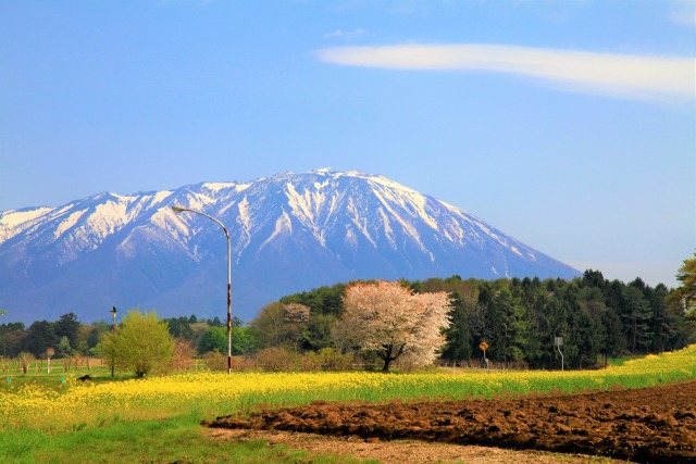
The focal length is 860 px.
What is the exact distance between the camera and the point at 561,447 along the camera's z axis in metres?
21.0

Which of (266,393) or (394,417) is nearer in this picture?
(394,417)

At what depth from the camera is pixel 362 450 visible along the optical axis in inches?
878

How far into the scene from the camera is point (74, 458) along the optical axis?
2280 centimetres

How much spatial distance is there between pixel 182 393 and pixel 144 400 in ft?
6.87

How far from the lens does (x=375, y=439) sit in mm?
23891

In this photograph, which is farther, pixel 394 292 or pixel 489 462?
pixel 394 292

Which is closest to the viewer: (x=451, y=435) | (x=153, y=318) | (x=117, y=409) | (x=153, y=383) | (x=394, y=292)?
(x=451, y=435)

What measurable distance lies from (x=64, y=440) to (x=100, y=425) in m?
3.23

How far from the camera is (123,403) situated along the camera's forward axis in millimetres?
33875

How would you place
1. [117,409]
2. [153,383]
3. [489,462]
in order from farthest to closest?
[153,383]
[117,409]
[489,462]

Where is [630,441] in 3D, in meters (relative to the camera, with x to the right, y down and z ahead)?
(6.73, 5.00, 20.42)

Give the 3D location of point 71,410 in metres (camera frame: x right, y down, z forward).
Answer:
(-10.16, 6.55, 31.45)

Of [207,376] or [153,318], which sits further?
[153,318]

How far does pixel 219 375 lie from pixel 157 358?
12984mm

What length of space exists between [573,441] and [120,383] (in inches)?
1200

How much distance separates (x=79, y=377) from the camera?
2430 inches

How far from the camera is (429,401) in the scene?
3691cm

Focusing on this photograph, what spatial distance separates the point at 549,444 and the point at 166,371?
44.3 m

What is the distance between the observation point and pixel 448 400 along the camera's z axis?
3769 centimetres

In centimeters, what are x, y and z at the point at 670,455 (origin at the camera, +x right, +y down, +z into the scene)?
(721, 501, 1916)

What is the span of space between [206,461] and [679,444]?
37.5ft

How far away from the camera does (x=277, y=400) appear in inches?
1356
